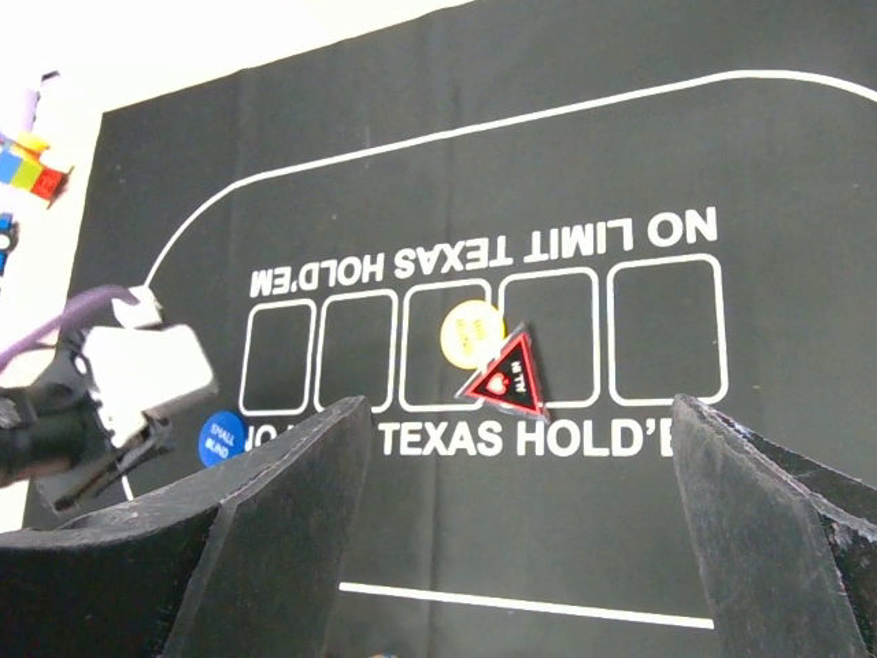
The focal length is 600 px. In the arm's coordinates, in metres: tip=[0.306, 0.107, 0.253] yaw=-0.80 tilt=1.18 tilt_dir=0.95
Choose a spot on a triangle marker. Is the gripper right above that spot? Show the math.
Triangle marker: pixel (500, 384)
Spot straight below the gripper: (675, 501)
Error right in the picture ≈ -0.108 m
Error up in the picture ≈ 0.078 m
Picture right, in the arm's axes = (cos(yaw), sin(yaw)) = (cos(-0.80), sin(-0.80)) = (0.697, -0.717)
Picture up, in the arm's axes = (-sin(yaw), cos(yaw)) = (0.717, 0.697)
Move = error right · picture right + error up · picture up = -0.108 · (0.697, -0.717) + 0.078 · (0.717, 0.697) = (-0.019, 0.132) m
New position = tip + move = (0.306, 0.107) + (-0.019, 0.132) = (0.287, 0.239) m
Distance to move = √((-0.019)² + 0.132²) = 0.133 m
Lined up (within 0.02 m)? 0.133 ≥ 0.02, so no
